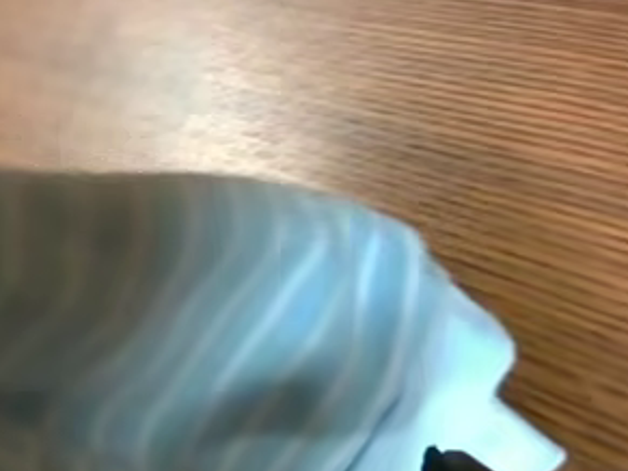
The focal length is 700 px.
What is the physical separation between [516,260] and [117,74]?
5.46 inches

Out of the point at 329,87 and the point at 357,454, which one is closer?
the point at 357,454

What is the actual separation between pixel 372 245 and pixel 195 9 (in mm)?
101

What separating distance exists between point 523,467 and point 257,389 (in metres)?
0.062

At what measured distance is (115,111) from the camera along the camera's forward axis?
8.91 inches

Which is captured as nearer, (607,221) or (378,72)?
(607,221)

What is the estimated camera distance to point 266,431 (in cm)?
17.0

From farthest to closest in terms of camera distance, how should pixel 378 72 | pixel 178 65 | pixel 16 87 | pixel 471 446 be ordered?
pixel 16 87, pixel 178 65, pixel 378 72, pixel 471 446

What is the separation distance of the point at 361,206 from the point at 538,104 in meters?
0.050

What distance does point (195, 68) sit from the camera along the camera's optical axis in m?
0.218

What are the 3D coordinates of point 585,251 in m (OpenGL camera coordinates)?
(0.062, -0.004, -0.173)

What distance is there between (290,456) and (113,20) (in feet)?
0.510

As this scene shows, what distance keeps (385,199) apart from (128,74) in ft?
0.323

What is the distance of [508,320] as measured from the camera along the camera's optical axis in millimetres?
176

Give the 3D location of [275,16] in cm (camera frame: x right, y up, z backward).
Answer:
(-1.2, 6.7, -21.2)

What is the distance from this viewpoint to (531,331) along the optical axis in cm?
17.4

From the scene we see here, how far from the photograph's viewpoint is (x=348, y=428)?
176 millimetres

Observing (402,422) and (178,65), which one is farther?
(178,65)

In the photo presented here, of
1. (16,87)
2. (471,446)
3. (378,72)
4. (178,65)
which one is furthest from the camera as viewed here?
(16,87)

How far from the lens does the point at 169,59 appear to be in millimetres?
223

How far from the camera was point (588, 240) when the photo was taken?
174 mm

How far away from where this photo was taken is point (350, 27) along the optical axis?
203 mm

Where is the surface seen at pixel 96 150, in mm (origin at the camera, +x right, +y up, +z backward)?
(-73, 29, -227)
